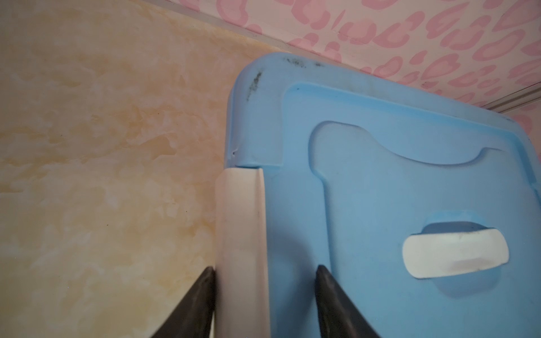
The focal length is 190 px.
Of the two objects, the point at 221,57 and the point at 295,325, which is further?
the point at 221,57

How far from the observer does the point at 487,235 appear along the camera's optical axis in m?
0.146

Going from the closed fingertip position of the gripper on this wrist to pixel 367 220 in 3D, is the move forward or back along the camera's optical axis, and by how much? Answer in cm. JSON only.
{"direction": "forward", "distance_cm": 2.0}

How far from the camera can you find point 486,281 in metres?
0.137

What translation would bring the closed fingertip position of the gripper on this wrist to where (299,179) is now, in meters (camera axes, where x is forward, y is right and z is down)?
(0.011, 0.021, -0.045)

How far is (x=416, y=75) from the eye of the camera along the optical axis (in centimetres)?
47.8

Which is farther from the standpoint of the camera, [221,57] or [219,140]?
[221,57]

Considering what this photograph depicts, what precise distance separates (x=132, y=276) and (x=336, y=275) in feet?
0.728

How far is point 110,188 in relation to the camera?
0.728 feet

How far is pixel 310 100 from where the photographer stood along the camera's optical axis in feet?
0.399

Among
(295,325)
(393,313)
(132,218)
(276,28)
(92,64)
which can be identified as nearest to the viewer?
(295,325)

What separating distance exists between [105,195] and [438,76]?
0.719 meters

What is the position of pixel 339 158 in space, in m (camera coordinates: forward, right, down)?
(0.118, 0.047, -0.006)

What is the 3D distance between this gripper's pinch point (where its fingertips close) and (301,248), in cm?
2.4

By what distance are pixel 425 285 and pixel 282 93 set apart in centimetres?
14.2

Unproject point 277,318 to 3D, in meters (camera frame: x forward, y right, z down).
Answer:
(0.082, 0.006, 0.061)

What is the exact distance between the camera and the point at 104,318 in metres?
0.194

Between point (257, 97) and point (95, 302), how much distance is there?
0.832 feet

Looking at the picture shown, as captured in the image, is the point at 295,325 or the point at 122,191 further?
the point at 122,191

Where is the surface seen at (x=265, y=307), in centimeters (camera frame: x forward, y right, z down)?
(7.2, 0.1, 4.9)

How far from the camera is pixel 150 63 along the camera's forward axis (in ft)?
0.897

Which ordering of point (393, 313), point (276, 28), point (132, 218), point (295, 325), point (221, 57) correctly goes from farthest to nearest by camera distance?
1. point (276, 28)
2. point (221, 57)
3. point (132, 218)
4. point (393, 313)
5. point (295, 325)

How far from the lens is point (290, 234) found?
3.72 inches

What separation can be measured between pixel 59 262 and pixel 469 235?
0.367 m

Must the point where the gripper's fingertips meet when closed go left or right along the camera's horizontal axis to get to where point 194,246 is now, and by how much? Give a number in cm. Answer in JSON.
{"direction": "left", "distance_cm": 8.4}

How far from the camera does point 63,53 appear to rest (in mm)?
240

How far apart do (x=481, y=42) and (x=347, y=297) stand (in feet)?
1.989
